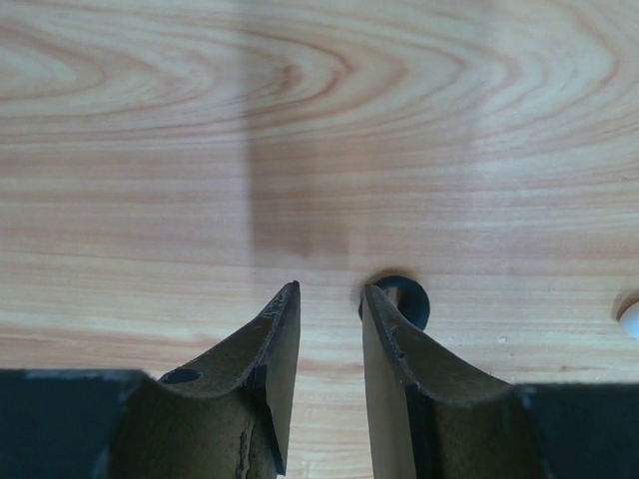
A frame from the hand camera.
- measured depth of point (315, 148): 14.8 centimeters
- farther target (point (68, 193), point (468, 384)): point (68, 193)
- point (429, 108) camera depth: 14.1 centimeters
